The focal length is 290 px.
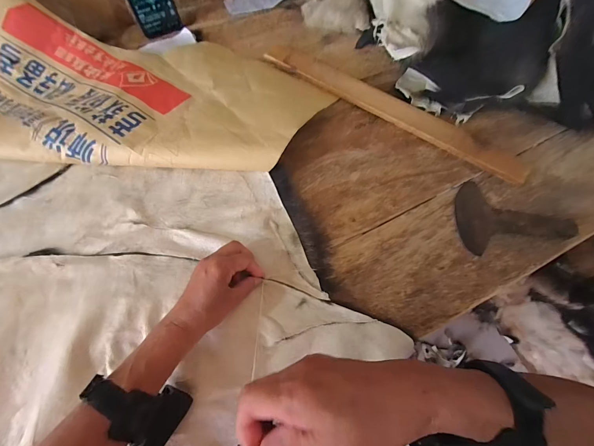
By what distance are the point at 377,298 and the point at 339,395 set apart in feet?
0.710

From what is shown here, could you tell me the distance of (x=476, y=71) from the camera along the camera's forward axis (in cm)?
49.2

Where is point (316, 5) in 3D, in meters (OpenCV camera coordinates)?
(0.038, -0.435, 0.578)

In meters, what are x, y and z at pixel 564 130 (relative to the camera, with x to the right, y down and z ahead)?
(0.438, -0.151, 0.473)

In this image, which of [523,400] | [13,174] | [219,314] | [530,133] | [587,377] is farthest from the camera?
[587,377]

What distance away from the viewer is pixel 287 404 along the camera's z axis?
17.8 centimetres

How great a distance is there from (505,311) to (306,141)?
44.37 inches

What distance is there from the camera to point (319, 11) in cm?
57.4

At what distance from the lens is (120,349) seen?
342 millimetres

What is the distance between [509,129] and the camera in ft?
1.572

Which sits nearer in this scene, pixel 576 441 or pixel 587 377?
pixel 576 441

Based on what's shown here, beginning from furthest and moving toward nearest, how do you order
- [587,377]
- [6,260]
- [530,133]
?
[587,377]
[530,133]
[6,260]

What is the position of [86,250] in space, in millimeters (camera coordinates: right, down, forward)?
(-285, 37, 392)

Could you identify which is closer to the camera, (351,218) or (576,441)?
(576,441)

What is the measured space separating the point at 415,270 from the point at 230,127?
337mm

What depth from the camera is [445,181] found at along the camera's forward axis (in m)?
0.447

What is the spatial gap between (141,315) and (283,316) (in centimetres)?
17.5

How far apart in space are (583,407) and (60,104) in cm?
71.4

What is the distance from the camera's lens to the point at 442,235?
0.413m

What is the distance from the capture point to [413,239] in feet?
1.354

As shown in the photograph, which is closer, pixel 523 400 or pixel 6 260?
pixel 523 400

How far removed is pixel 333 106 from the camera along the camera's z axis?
50.0 cm

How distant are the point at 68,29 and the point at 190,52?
8.20 inches
